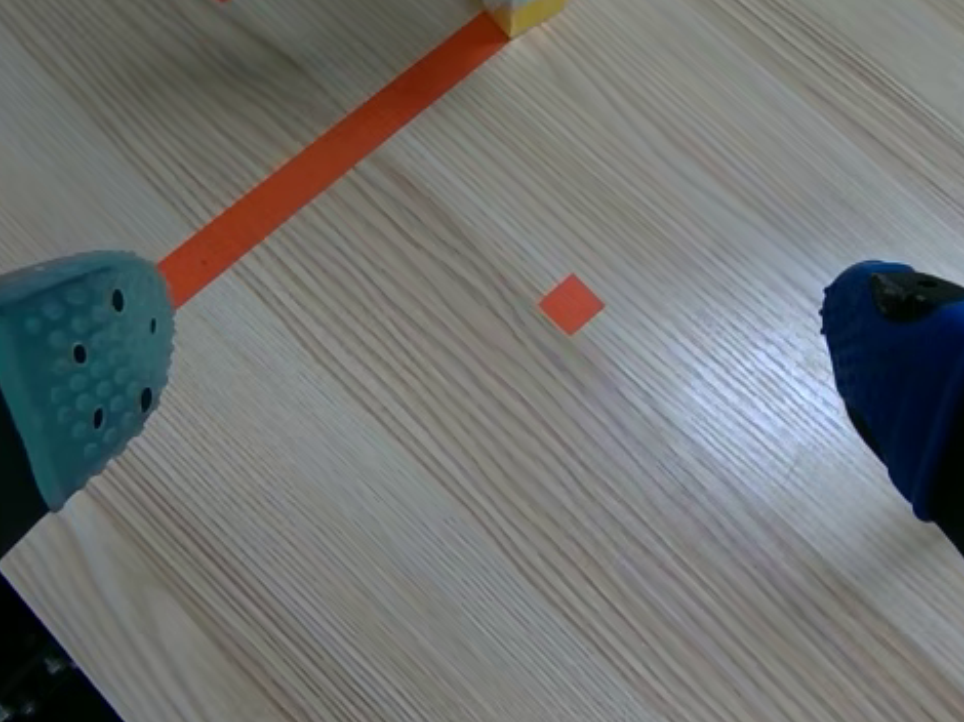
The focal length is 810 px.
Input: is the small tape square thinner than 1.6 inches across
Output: Yes
